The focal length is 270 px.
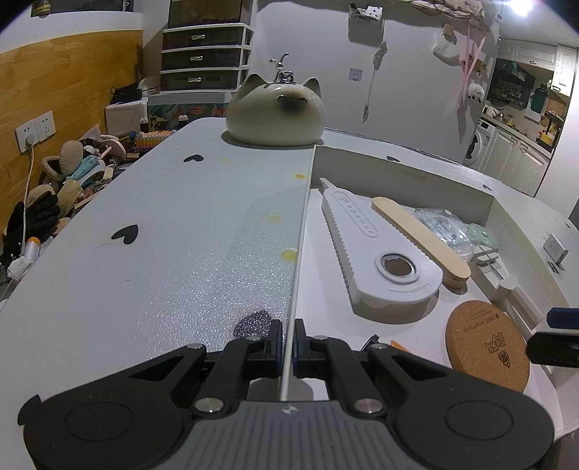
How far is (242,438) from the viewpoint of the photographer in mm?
48

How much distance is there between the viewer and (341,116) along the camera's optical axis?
110.0 centimetres

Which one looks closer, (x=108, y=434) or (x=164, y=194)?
(x=108, y=434)

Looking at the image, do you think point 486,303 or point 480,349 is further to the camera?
point 486,303

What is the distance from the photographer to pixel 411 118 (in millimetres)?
1049

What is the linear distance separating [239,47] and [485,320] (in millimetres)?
1075

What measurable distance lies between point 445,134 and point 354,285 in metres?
1.316

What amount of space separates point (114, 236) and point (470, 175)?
0.697 metres

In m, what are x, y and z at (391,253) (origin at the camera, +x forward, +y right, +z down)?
(0.216, 0.086, -0.008)

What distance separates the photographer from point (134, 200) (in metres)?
0.268

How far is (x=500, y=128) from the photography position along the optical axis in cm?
185.0

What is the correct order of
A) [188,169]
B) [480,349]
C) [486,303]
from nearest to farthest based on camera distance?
[480,349], [486,303], [188,169]

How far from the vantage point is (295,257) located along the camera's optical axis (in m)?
0.226

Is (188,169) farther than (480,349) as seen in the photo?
Yes

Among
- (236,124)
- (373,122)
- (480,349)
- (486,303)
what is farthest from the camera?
(373,122)

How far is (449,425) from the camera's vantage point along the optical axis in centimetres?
4.6

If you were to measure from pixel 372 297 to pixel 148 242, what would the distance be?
0.638 feet

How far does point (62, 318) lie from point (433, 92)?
1.429m

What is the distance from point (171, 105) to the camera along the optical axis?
2.713 feet

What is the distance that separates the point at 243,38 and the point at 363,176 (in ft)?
2.879

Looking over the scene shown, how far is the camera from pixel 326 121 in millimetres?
1122

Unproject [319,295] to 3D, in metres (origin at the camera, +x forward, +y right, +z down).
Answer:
(0.199, 0.023, 0.024)

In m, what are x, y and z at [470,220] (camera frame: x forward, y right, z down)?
(0.324, 0.264, -0.063)
